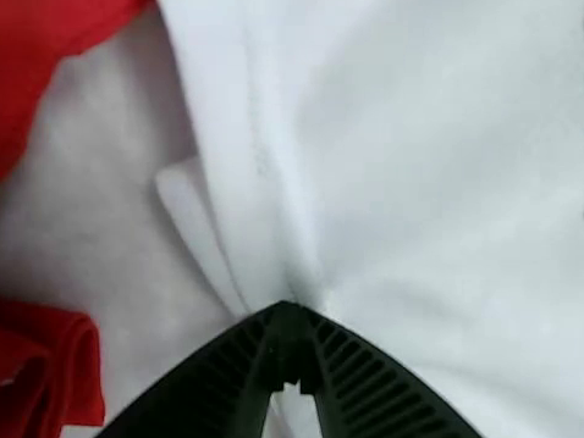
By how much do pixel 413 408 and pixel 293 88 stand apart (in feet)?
0.20

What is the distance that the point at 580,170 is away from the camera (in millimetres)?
109

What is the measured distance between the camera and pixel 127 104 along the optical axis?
0.10 meters

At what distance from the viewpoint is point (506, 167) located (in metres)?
0.11

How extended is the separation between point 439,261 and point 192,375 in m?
0.06

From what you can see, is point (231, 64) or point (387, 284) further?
point (387, 284)

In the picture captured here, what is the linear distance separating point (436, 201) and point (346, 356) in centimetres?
3.6

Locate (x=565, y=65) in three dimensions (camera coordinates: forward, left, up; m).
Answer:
(0.101, -0.051, 0.029)

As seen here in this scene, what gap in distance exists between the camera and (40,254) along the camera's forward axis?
0.381 feet

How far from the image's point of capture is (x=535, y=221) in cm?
11.3

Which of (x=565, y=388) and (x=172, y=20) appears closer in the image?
(x=172, y=20)

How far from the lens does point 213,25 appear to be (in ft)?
0.31

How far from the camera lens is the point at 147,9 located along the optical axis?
0.10 meters

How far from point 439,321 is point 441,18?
0.06 metres

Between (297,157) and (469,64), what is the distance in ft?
0.12

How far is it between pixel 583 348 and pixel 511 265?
0.096 feet

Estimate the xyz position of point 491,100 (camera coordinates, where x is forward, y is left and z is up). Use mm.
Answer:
(103, -38, 22)

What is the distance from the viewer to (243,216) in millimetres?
109

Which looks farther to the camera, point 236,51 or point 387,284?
point 387,284

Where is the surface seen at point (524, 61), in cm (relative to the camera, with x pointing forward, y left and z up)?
(10.1, -4.3, 2.9)

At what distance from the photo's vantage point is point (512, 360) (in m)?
0.12
